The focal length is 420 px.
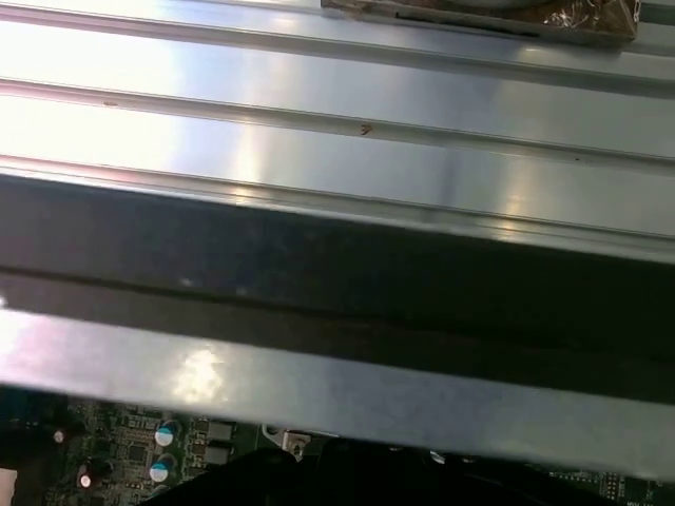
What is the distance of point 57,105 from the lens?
0.211 metres

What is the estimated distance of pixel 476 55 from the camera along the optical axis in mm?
218

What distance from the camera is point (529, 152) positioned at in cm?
21.7

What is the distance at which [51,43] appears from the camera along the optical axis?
215 mm

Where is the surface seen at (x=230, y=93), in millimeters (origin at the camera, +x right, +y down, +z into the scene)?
(-55, -86, 216)

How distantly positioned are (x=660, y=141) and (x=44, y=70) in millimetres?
319

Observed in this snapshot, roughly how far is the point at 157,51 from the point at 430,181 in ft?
0.515

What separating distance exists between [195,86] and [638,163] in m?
0.233

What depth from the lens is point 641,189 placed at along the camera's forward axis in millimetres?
211

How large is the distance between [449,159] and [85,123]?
0.612 feet

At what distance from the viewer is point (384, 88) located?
21.8cm

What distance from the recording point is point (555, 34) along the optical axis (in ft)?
0.700

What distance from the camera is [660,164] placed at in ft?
0.700

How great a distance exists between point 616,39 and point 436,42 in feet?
0.298

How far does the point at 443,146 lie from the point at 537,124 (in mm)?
50

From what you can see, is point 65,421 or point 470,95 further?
point 470,95

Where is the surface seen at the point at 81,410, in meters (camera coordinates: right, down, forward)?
(-0.114, 0.068, 0.186)

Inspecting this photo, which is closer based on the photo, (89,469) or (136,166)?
(89,469)

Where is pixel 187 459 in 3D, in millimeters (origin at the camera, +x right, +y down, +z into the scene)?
(-66, 89, 184)

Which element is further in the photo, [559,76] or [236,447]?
[559,76]

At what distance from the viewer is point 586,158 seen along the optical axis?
0.709 ft
